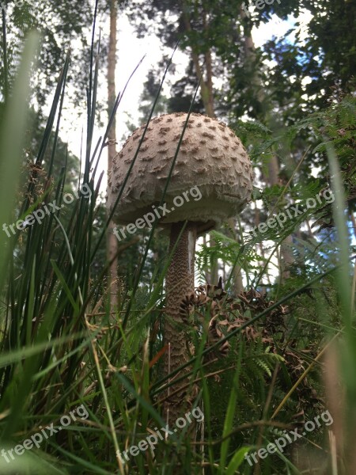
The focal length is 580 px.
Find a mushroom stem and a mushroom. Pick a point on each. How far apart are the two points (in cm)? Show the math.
Mushroom stem: pixel (173, 318), depth ≈ 41.6 cm
Mushroom: pixel (191, 217), depth ≈ 42.7 cm
Difference in the image plane ≈ 7.4 cm
Depth difference = 42.7 − 41.6 = 1.1 cm
Total distance = √(difference in the image plane² + depth difference²) = √(7.4² + 1.1²) = 7.5 cm
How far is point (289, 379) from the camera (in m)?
0.330
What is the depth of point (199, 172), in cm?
40.5
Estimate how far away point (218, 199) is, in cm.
42.0
